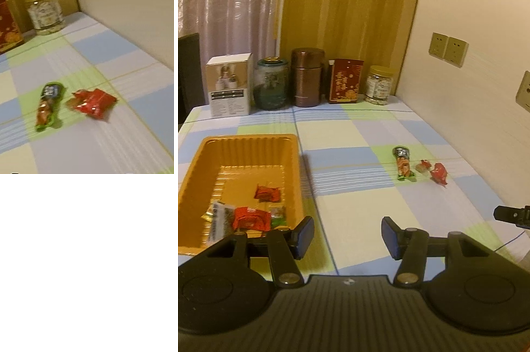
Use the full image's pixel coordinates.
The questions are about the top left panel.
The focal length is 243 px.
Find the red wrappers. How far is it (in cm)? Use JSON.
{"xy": [93, 100], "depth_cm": 38.3}
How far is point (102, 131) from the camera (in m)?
0.369
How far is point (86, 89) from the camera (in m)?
0.457
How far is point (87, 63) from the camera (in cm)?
52.3
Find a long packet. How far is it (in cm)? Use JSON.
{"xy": [48, 105], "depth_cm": 41.6}
